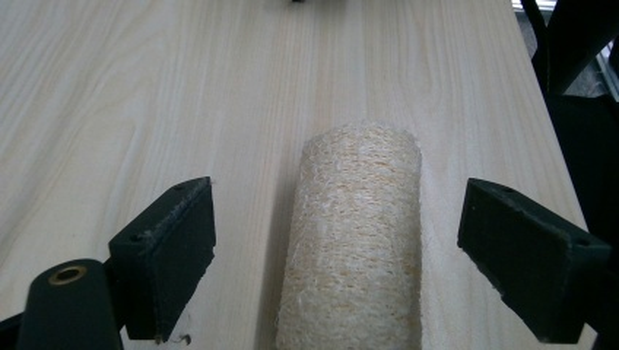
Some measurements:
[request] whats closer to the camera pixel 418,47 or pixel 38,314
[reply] Pixel 38,314.
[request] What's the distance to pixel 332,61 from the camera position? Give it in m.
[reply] 0.193m.
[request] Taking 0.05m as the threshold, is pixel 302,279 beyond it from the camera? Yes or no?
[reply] Yes.
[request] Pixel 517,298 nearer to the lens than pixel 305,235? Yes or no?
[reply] Yes.
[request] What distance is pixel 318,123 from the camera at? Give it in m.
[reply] 0.173m.
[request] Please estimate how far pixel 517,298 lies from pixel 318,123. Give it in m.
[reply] 0.122m.
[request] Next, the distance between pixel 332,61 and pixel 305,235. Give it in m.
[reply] 0.126m.
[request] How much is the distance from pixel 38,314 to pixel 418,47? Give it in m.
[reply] 0.214m.
